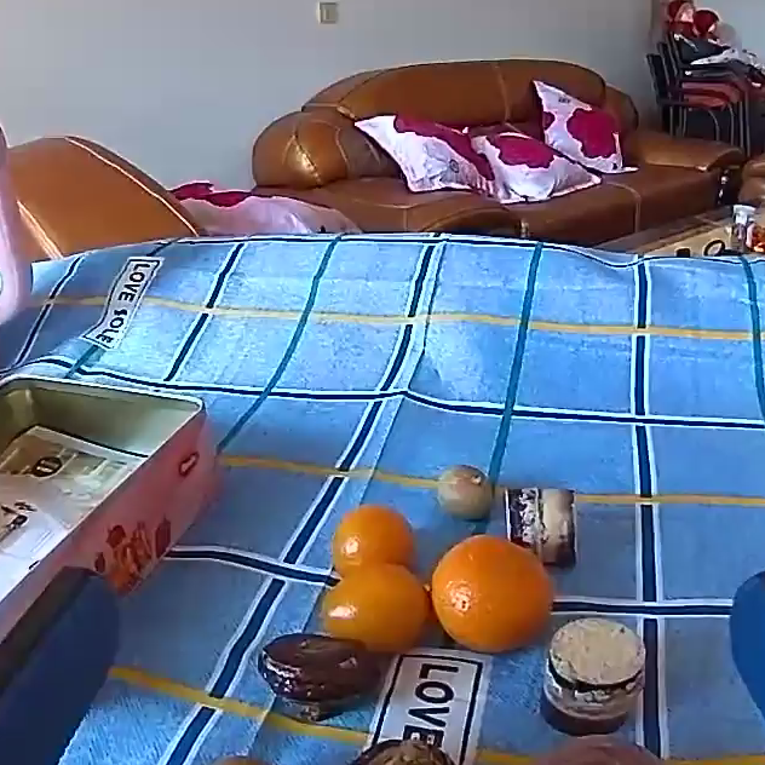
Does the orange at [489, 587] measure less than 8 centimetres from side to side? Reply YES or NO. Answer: YES
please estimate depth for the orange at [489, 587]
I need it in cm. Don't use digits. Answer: Twenty-six centimetres
